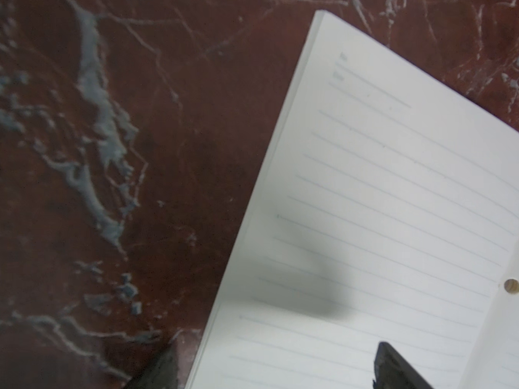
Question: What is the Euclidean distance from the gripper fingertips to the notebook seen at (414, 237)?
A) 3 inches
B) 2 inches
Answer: A

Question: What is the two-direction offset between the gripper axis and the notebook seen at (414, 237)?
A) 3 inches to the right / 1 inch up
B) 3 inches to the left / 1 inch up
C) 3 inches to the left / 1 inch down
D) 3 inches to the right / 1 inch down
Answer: A

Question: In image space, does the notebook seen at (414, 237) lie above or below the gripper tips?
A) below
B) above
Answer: B

